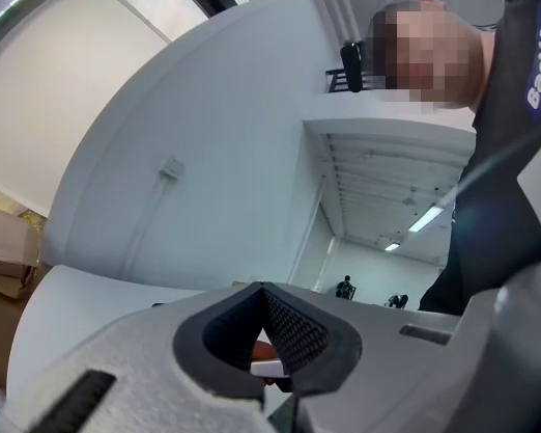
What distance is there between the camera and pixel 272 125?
1.044m

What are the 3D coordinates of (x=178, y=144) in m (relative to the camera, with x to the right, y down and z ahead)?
(-0.396, -0.309, 0.573)

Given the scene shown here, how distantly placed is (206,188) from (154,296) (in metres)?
0.536

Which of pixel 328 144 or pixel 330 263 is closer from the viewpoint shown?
pixel 328 144

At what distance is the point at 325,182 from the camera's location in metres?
2.354

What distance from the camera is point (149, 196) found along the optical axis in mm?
530

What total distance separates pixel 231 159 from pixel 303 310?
873 mm

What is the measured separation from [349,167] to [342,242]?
3269mm

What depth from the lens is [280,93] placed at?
3.382ft

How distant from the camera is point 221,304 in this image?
7.9 cm

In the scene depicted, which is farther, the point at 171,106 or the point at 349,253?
the point at 349,253

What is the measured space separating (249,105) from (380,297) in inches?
222.14

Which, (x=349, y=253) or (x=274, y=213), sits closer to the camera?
(x=274, y=213)

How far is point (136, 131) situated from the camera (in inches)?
16.33

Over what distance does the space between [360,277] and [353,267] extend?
0.376 meters

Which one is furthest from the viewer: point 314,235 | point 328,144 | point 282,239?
point 314,235

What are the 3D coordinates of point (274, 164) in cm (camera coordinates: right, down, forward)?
(3.0, -40.1, 116.9)

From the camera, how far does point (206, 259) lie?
84.5 centimetres

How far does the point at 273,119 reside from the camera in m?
1.040

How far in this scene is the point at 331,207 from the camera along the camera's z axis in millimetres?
3126

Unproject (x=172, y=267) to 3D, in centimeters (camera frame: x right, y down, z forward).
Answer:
(-47.8, 25.7, 67.5)

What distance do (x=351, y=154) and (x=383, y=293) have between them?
4466 millimetres

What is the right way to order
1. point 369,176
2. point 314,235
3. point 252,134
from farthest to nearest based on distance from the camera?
1. point 314,235
2. point 369,176
3. point 252,134
